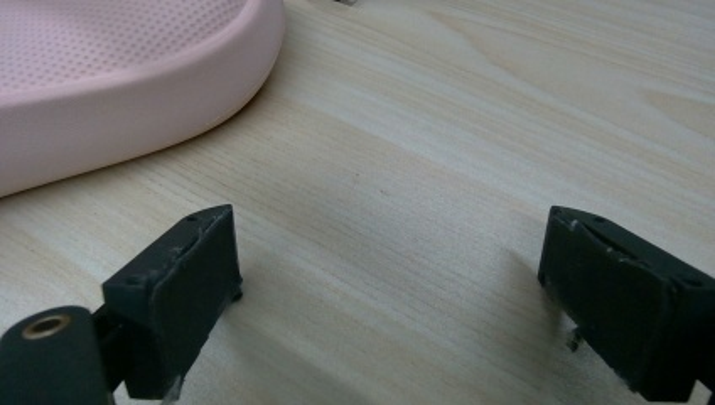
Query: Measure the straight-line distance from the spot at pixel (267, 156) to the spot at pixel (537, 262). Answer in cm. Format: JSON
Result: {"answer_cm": 8.9}
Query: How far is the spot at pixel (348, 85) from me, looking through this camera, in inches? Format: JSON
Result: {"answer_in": 5.4}
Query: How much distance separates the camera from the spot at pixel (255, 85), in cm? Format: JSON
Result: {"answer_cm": 12.2}
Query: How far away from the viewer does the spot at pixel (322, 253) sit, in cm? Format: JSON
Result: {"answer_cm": 10.5}
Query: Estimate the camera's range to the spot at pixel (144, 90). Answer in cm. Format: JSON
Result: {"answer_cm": 10.1}
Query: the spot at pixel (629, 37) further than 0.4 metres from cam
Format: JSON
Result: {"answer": false}
